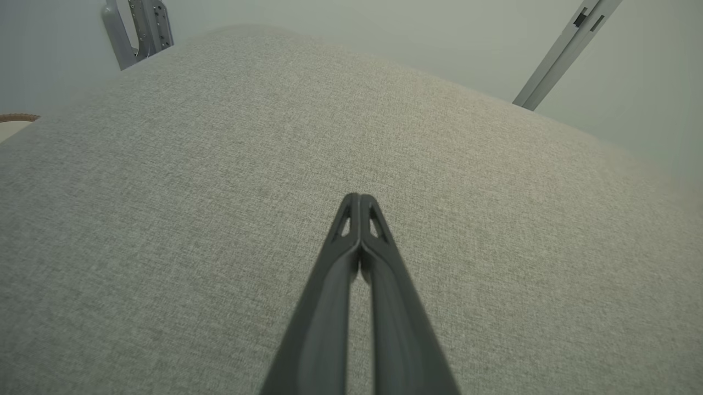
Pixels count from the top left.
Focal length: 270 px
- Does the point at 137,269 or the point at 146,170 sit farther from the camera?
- The point at 146,170.
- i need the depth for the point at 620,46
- Approx. 55.9 centimetres.
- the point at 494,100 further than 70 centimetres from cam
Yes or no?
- No.
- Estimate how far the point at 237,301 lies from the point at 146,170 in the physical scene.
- Approx. 10.6 centimetres.
